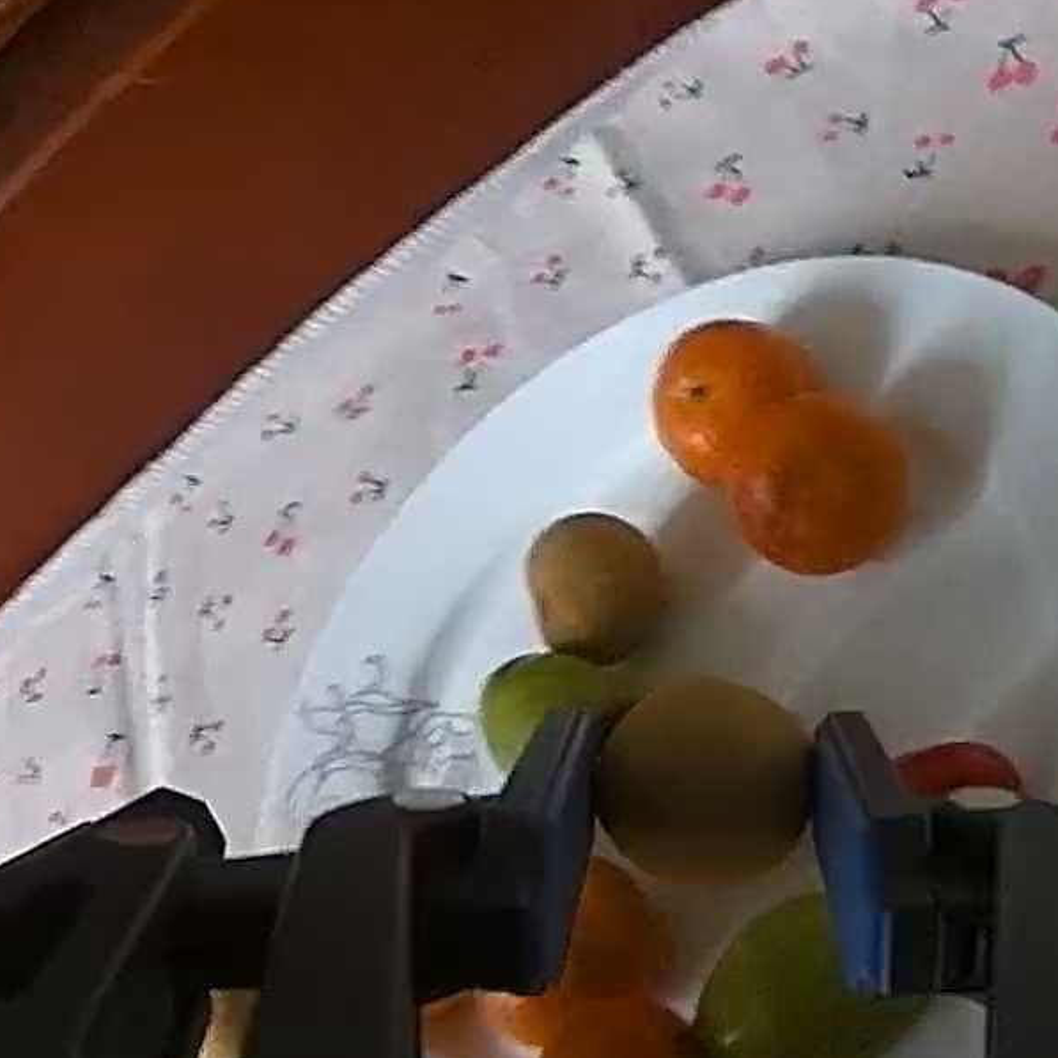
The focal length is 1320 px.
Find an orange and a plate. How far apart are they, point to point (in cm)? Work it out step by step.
Orange: at (718, 371), depth ≈ 25.0 cm
Plate: at (1053, 612), depth ≈ 20.8 cm
Gap across the image ≈ 6.8 cm
Depth gap = 25.0 - 20.8 = 4.2 cm
Straight-line distance = √(gap across the image² + depth gap²) = √(6.8² + 4.2²) = 8.0 cm
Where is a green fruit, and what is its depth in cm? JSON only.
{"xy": [778, 1011], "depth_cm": 17.3}
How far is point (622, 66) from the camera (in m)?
0.379
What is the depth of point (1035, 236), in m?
0.268
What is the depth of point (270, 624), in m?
0.337
